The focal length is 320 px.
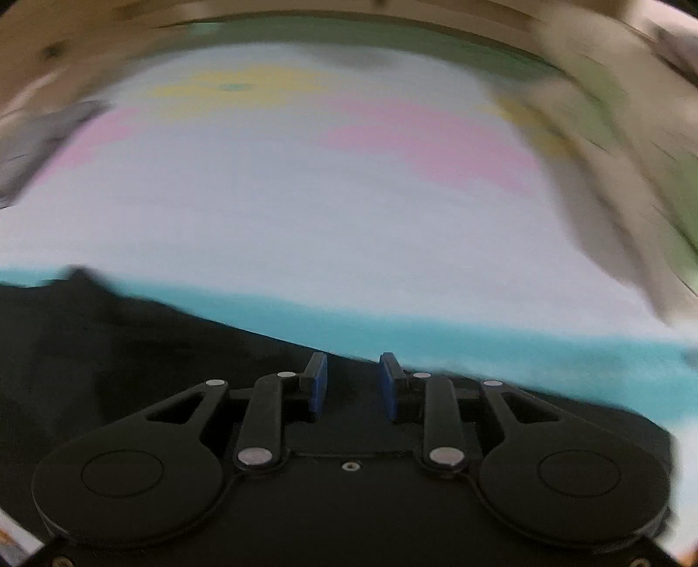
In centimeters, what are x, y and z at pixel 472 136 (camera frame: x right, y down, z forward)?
(16.6, -21.9, 40.4)

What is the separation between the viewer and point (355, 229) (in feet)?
0.896

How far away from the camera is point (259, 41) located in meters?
0.643

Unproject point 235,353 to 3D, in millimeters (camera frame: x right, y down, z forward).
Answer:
(-74, 39, 191)

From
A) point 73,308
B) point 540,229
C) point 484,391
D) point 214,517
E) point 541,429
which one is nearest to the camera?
point 214,517

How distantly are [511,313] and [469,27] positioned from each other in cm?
111.8

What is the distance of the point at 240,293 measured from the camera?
0.740 ft

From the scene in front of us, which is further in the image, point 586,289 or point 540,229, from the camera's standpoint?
point 540,229

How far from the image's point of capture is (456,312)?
0.769ft

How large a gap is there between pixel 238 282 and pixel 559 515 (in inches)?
9.15

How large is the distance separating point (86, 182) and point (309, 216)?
0.312 m

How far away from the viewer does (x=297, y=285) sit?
23.5cm

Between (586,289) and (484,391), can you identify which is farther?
(586,289)

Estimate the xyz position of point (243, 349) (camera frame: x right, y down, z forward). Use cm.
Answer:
(-7.0, 3.6, 19.4)

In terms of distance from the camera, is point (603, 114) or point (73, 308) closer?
point (73, 308)

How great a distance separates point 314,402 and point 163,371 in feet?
0.460

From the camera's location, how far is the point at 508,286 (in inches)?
9.99

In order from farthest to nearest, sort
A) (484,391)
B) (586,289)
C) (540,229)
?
(540,229) > (586,289) > (484,391)

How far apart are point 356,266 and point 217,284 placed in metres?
0.106

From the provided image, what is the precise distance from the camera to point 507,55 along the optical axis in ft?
2.749

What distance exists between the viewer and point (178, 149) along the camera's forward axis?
33.3 cm

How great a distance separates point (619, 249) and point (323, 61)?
2.041 ft

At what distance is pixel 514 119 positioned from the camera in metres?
0.473
